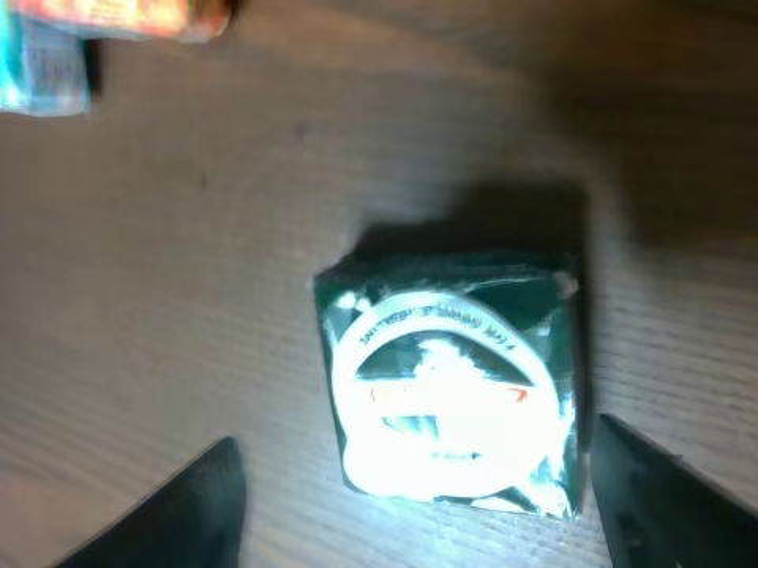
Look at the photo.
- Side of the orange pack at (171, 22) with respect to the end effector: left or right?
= left
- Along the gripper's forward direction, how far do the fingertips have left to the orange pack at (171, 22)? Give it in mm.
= 62
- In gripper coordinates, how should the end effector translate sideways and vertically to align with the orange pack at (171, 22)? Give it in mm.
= 54 left / 77 up
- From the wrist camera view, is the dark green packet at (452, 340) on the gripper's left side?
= No
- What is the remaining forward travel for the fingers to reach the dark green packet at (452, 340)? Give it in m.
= 0.028
